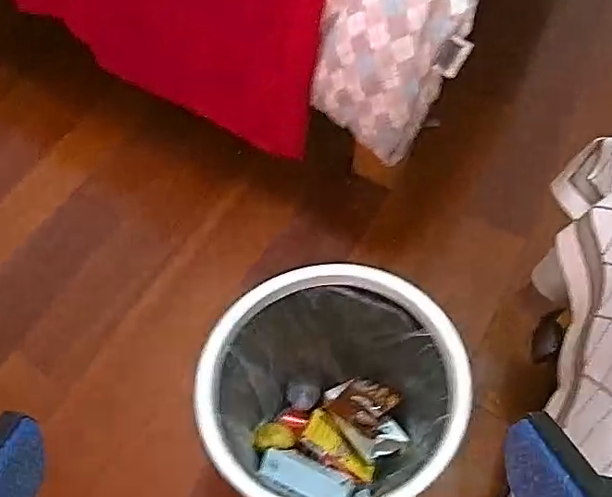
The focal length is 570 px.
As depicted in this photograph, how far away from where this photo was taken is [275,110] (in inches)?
32.89

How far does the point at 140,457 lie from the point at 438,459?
17.32 inches

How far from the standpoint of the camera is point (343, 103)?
0.750m

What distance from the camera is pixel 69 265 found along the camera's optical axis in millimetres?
882

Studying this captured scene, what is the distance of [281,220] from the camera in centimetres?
93.3

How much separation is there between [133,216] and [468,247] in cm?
56.2

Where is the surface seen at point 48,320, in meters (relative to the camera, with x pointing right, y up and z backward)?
(-0.405, -0.114, -0.827)

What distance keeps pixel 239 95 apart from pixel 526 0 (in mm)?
942

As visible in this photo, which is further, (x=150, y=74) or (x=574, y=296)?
(x=150, y=74)

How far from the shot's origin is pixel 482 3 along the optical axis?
1.306 metres

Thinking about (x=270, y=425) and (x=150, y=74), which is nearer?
(x=270, y=425)

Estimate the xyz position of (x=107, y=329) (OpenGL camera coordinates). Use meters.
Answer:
(-0.301, -0.123, -0.823)

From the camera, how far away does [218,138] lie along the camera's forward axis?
3.391ft

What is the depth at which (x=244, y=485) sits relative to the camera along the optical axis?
45.3 cm

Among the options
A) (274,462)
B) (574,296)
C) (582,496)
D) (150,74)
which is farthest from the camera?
(150,74)

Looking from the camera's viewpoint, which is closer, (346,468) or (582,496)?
(582,496)

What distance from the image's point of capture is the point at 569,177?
0.683 metres

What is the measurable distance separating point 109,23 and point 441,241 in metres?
0.676

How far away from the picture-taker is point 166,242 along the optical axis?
90.8 centimetres

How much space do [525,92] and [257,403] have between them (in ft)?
2.868

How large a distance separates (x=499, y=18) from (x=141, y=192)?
37.69 inches

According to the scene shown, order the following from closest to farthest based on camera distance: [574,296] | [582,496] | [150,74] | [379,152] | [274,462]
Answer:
1. [582,496]
2. [574,296]
3. [274,462]
4. [379,152]
5. [150,74]

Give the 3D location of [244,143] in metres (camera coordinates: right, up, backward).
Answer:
(-0.111, 0.192, -1.025)
